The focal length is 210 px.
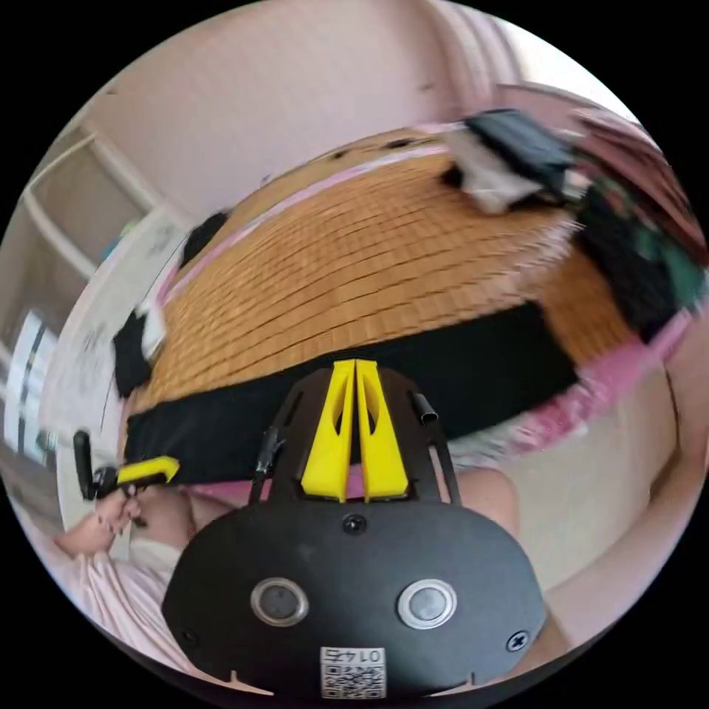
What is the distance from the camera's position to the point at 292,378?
0.295 m

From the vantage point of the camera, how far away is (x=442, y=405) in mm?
207

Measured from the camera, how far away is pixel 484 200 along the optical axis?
274 mm

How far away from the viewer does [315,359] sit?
0.957 feet

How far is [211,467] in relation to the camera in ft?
0.943

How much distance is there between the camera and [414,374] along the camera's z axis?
0.759 ft

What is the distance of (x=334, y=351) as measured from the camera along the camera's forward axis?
0.928 feet

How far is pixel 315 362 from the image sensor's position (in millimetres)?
289
